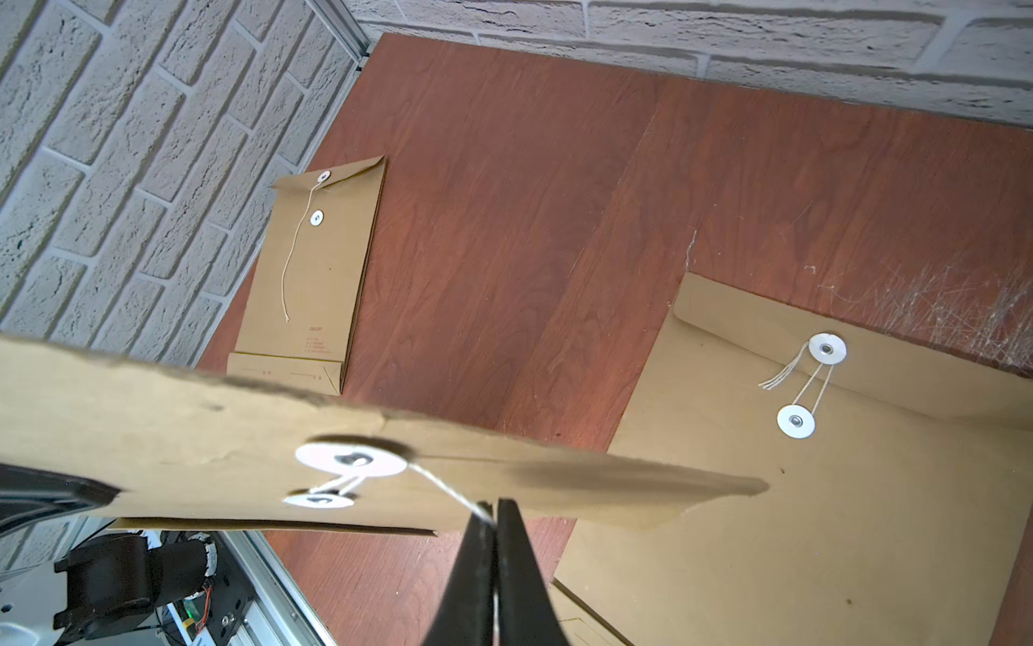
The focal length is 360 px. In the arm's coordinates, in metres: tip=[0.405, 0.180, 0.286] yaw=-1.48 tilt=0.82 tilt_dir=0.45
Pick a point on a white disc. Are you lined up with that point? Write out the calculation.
White disc: pixel (794, 415)
Where the gripper would land if lowered vertically: (601, 460)
Error right in the picture: about 0.154 m
Error up in the picture: about 0.037 m
Picture right, in the arm's axes = (cos(yaw), sin(yaw)) = (cos(-1.48), sin(-1.48)) = (0.091, -0.996)
Picture up, in the arm's axes = (-sin(yaw), cos(yaw)) = (0.996, 0.091)
Move = error right * picture right + error up * picture up = 0.154 * (0.091, -0.996) + 0.037 * (0.996, 0.091) = (0.051, -0.150) m
New position = tip + move = (0.405, 0.180) + (0.051, -0.150) = (0.456, 0.030) m
Length of the move = sqrt(0.051^2 + (-0.150)^2) = 0.158 m
Lined up (within 0.02 m)? 0.158 >= 0.02, so no
